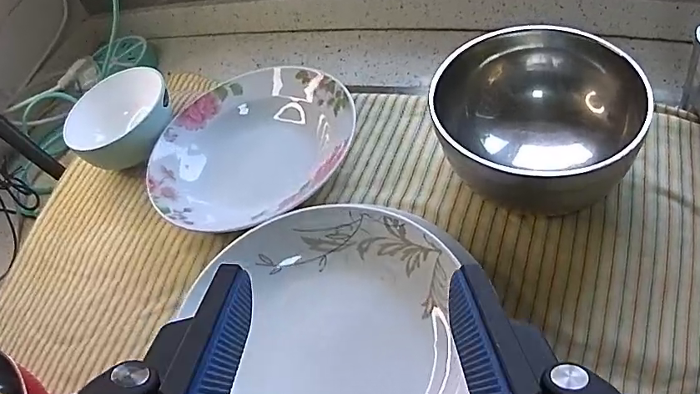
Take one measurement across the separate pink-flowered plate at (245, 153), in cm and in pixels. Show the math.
Physical size ≈ 18.0 cm
Opposite edges: (149, 195), (353, 102)
Size in the image = sqrt((353 - 149)^2 + (195 - 102)^2) = 224 px
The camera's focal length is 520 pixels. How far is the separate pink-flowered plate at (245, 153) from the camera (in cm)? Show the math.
Depth = focal length * physical size / size in the image = 520 * 18.0 / 224 = 41.8 cm
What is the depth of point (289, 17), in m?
0.601
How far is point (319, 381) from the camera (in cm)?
27.1
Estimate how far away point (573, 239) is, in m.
0.309
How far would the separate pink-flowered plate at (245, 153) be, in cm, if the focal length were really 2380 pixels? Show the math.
Depth = focal length * physical size / size in the image = 2380 * 18.0 / 224 = 191.2 cm
